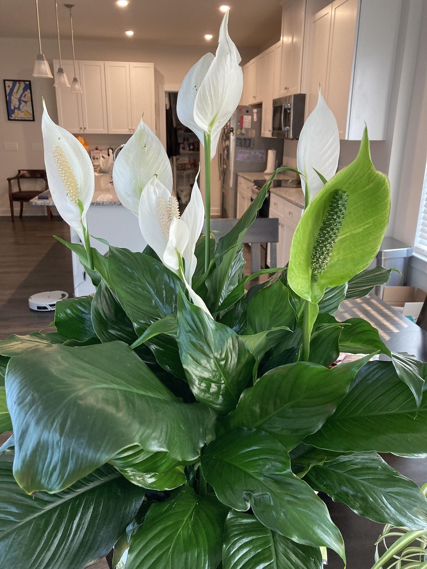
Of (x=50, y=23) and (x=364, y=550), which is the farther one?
(x=50, y=23)

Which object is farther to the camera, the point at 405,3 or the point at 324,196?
the point at 405,3

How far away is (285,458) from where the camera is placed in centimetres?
36

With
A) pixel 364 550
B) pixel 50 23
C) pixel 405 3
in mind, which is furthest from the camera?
pixel 50 23

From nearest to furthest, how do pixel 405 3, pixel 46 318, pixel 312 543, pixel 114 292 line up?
pixel 312 543 → pixel 114 292 → pixel 405 3 → pixel 46 318

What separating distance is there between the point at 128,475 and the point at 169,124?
7637 mm

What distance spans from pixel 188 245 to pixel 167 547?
0.83 ft

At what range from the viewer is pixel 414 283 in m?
2.72

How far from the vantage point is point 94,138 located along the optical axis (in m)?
6.78

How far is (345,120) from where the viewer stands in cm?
296

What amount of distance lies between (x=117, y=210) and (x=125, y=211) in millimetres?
61

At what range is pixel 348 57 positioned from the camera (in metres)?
2.88

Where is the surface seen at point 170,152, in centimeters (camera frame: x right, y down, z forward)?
(-74, -226, 757)

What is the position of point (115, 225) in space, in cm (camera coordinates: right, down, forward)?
(-71, -43, 318)

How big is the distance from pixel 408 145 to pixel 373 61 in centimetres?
58

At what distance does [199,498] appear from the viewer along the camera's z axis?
0.43 meters

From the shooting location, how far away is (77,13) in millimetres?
4832

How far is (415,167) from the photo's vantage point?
2.74 metres

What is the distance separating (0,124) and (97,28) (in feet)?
7.21

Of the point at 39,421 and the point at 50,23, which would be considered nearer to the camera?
the point at 39,421

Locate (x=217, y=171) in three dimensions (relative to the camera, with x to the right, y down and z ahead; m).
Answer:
(0.07, -1.85, 7.21)

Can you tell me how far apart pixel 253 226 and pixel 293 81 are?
2685mm

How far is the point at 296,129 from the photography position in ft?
12.8
